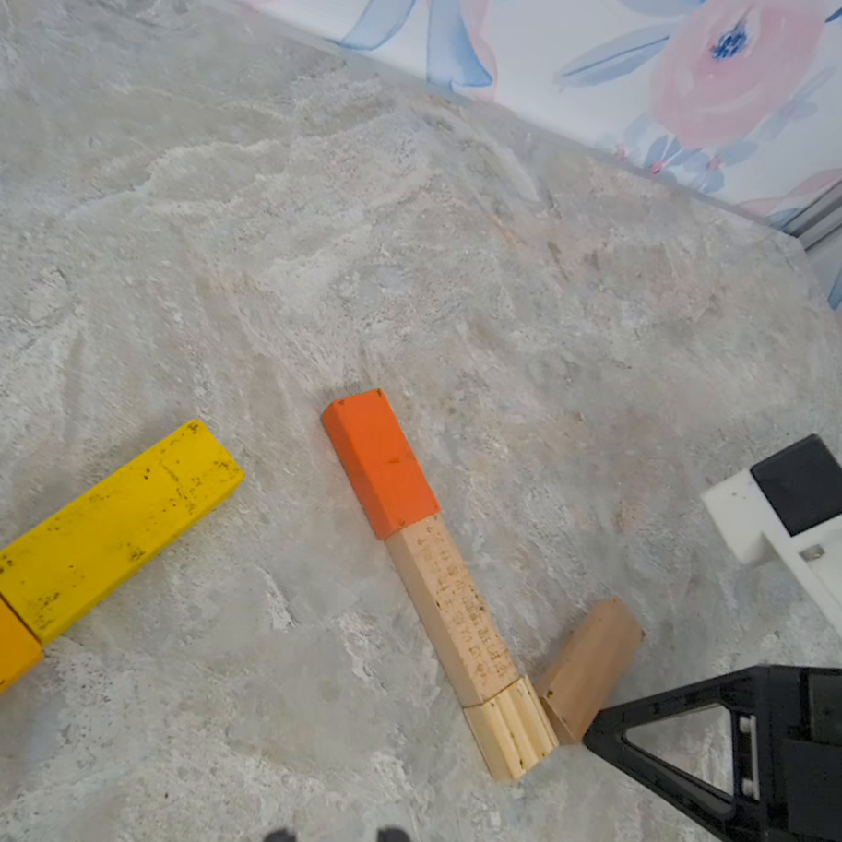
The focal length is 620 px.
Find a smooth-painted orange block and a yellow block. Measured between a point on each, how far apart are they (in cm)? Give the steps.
Smooth-painted orange block: at (361, 425), depth ~ 27.4 cm
Yellow block: at (72, 559), depth ~ 20.2 cm
Difference in the image plane ~ 10.8 cm
Depth difference = 27.4 - 20.2 = 7.2 cm
Total distance = sqrt(difference in the image plane**2 + depth difference**2) = sqrt(10.8**2 + 7.2**2) = 13.0 cm
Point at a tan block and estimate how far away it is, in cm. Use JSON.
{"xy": [576, 686], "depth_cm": 27.9}
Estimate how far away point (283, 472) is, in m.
0.265
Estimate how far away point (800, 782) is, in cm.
20.4
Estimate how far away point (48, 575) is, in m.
0.197
